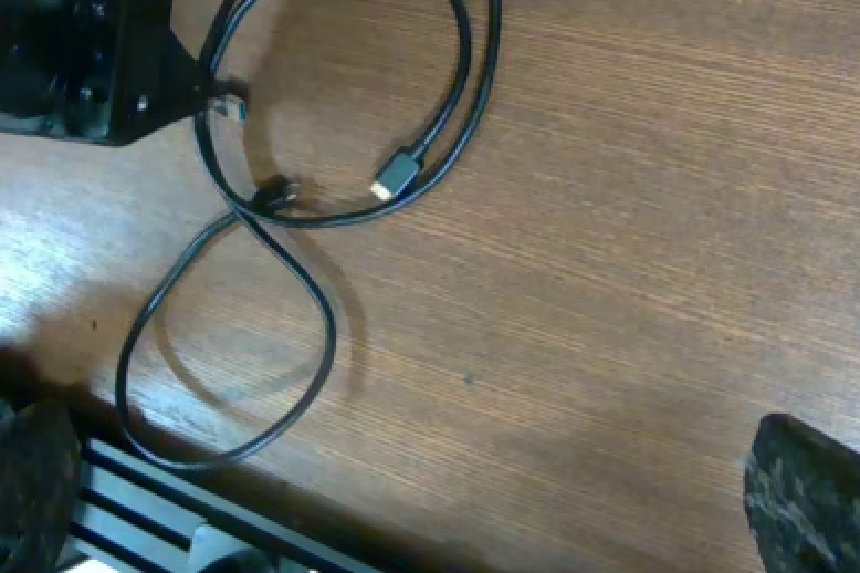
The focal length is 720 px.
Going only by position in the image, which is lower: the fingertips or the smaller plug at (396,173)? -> the fingertips
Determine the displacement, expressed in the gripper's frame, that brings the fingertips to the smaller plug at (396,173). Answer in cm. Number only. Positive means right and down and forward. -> -1.2, 7.1, 25.0
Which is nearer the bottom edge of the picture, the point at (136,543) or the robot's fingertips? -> the point at (136,543)
